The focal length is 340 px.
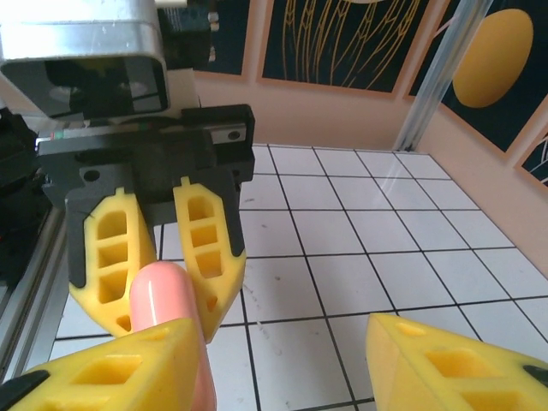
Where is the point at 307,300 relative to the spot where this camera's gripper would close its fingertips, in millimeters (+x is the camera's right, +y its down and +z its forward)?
(42, 82, 341)

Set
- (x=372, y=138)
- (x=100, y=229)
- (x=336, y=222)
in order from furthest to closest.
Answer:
(x=372, y=138), (x=336, y=222), (x=100, y=229)

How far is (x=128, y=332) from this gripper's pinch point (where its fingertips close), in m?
0.065

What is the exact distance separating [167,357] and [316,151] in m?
0.687

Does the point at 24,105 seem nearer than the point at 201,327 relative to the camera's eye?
No

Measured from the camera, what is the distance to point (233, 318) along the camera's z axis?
39.6 centimetres

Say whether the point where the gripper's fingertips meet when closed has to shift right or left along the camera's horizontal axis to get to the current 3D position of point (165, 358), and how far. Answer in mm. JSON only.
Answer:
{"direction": "left", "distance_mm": 24}

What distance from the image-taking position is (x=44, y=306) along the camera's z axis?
0.368 metres

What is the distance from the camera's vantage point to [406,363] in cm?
6.5

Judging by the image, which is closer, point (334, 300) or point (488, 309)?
point (334, 300)

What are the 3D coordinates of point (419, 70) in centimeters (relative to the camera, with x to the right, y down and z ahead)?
(32.6, -31.0, 75.3)

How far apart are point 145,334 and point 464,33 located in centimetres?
83.8

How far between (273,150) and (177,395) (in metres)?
0.647

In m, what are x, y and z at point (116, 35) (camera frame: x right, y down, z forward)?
(-0.041, -0.046, 0.088)

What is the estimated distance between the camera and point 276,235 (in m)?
0.513

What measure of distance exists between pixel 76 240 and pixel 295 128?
0.695m

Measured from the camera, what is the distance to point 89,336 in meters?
0.350

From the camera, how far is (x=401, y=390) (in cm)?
6.8

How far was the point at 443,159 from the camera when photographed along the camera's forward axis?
2.524 ft

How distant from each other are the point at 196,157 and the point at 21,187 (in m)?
0.355

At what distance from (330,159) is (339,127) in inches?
5.43

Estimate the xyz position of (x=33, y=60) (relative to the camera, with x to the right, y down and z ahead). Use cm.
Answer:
(-6.0, -3.7, 8.4)

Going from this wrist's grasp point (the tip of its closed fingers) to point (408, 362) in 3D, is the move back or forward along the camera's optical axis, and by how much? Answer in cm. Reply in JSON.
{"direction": "back", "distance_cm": 2.9}

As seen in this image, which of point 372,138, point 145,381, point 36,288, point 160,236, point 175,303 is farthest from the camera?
point 372,138

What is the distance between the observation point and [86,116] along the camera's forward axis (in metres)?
0.113

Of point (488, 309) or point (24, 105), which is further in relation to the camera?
point (24, 105)

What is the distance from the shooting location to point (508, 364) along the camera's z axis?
0.204ft
